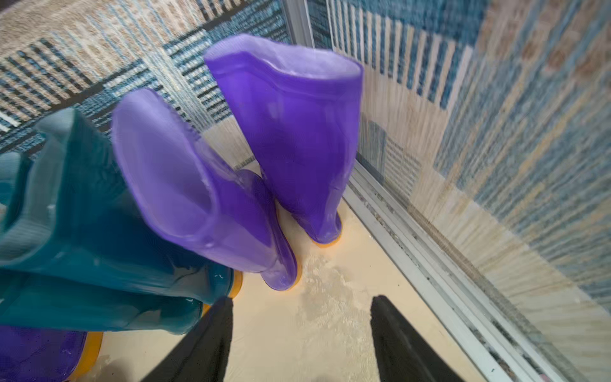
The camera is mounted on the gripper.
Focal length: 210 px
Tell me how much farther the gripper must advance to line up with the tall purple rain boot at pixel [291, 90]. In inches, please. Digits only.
4.8
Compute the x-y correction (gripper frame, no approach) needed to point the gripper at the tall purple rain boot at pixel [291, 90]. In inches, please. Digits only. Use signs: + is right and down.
[-0.4, -3.0]
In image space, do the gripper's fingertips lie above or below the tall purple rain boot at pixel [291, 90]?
below
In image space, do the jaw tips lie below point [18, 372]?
no
